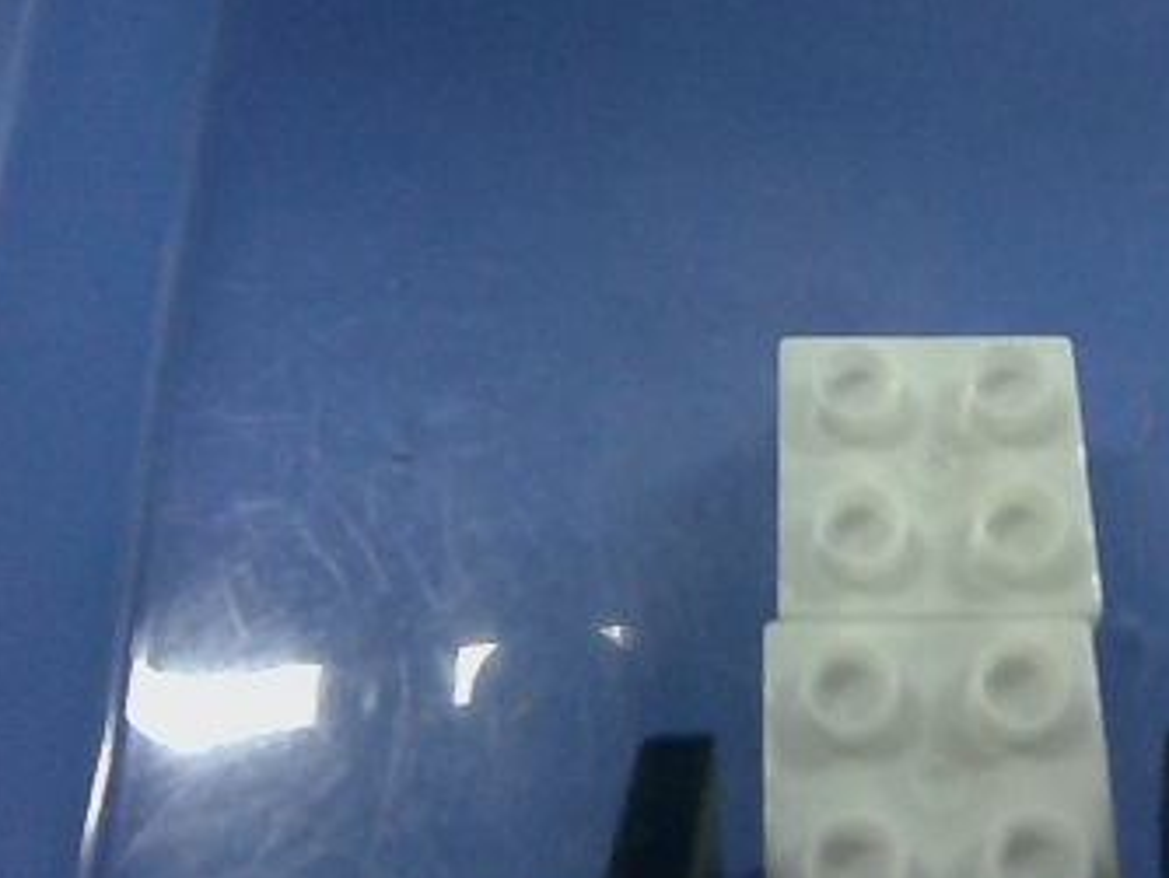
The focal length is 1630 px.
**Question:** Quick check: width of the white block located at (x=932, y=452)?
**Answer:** 3.1 cm

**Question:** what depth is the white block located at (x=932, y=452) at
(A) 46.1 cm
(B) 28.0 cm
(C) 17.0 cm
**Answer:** (C) 17.0 cm

